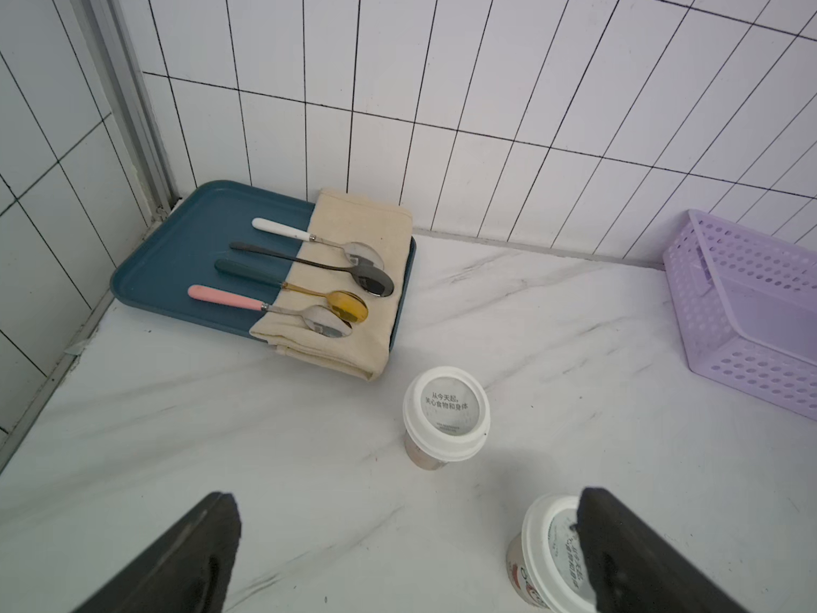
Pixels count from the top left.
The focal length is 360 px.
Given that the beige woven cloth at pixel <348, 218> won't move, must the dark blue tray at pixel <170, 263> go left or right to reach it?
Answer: Right.
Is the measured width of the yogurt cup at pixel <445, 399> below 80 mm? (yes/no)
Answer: Yes.
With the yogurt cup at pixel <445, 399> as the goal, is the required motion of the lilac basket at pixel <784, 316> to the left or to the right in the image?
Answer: Left.
